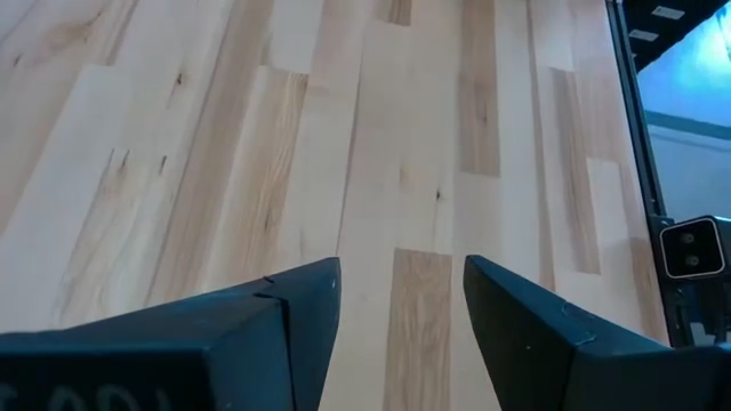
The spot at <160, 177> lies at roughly 27 cm from the camera.
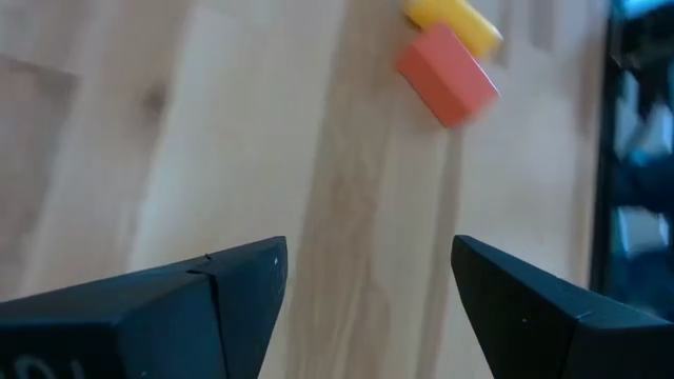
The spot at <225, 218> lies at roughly 19 cm from the camera.
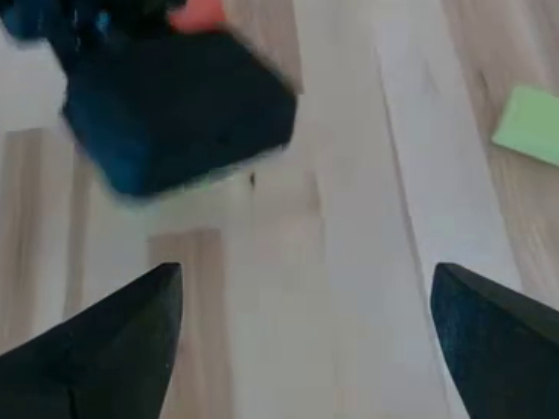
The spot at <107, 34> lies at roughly 17 cm from the camera.
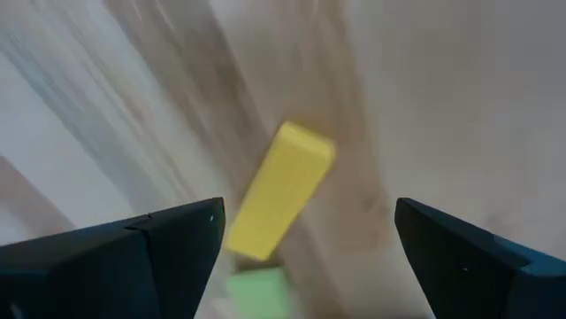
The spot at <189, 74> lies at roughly 11 cm from the camera.
